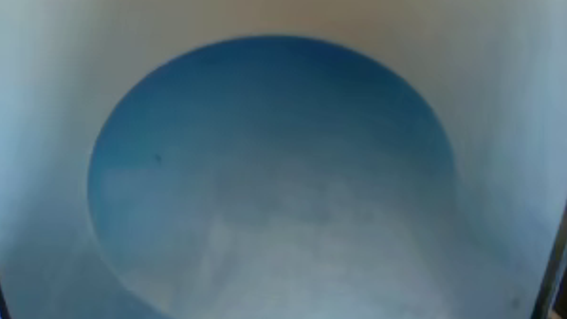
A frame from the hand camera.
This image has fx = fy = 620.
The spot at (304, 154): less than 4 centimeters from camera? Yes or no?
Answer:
No.
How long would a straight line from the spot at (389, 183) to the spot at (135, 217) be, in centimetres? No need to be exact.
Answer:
Roughly 3 centimeters.
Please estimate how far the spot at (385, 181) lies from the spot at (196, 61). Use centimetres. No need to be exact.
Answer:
Best guess: 3 centimeters.
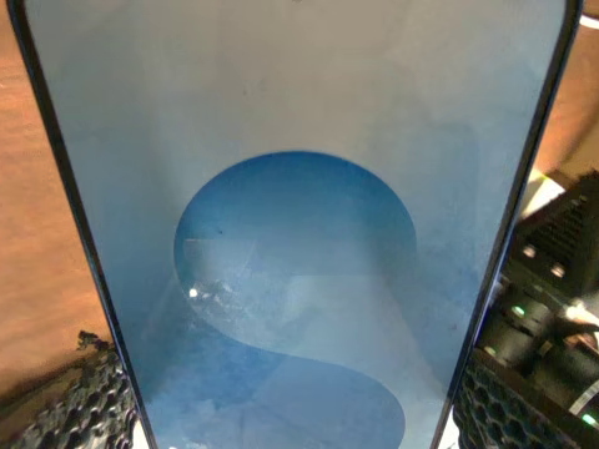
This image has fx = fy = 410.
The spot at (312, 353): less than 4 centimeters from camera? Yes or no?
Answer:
No.
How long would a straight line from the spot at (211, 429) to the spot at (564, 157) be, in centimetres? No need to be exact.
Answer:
Roughly 85 centimeters.
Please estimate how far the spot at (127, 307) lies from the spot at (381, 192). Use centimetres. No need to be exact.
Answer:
Best guess: 5 centimeters.
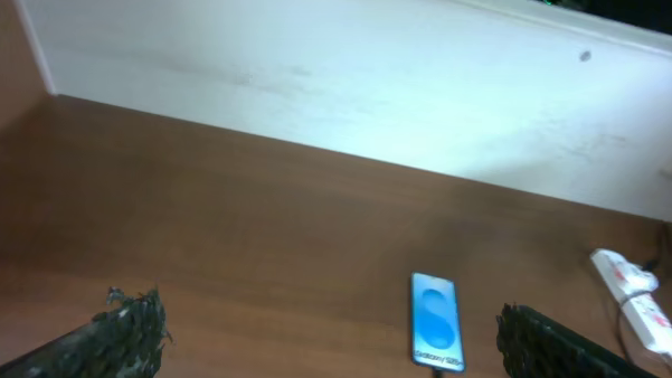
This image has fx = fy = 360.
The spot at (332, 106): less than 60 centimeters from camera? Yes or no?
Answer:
No.
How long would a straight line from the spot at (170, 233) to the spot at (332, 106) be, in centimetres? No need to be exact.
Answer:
Roughly 41 centimeters.
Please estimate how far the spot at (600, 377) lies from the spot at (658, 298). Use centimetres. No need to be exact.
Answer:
Best guess: 91 centimeters.
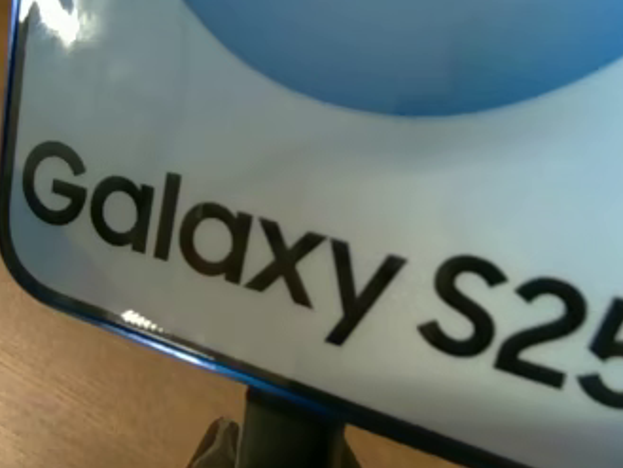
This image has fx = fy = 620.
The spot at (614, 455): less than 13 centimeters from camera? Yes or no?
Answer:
Yes.
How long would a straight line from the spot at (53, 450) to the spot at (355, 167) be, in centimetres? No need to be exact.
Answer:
Roughly 30 centimeters.
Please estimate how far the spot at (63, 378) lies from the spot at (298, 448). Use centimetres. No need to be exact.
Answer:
Best guess: 28 centimeters.
